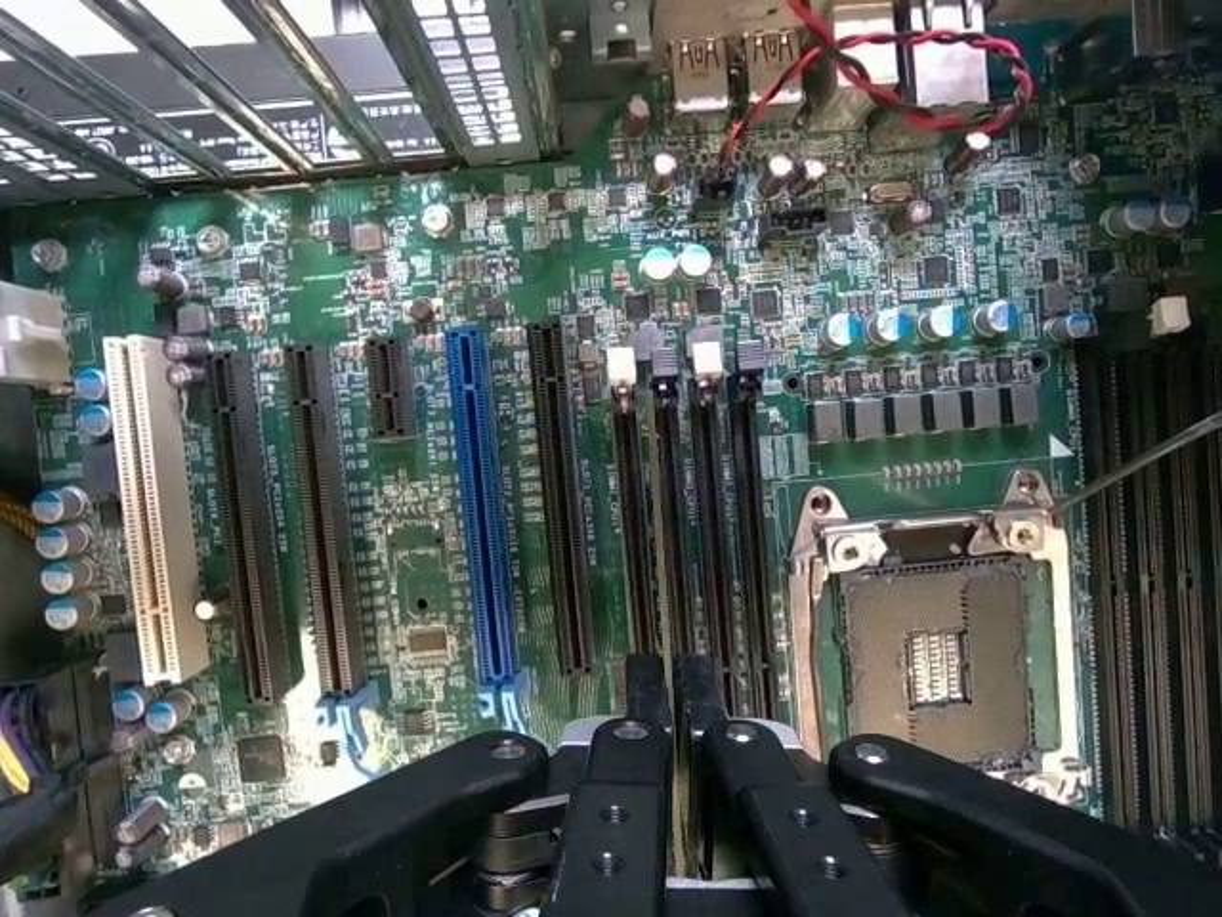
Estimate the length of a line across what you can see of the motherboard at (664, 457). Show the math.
Physical size: about 27.1 cm
Endpoints: (61, 495), (1082, 432)
Size in pixels = sqrt((1082 - 61)^2 + (495 - 432)^2) = 1023 px
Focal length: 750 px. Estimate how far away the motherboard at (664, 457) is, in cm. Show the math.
Depth = focal length * physical size / size in pixels = 750 * 27.1 / 1023 = 19.9 cm
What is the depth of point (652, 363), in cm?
18.1
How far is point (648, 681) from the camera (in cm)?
13.8
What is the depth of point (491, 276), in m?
0.198
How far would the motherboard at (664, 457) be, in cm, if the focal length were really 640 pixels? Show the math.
Depth = focal length * physical size / size in pixels = 640 * 27.1 / 1023 = 17.0 cm
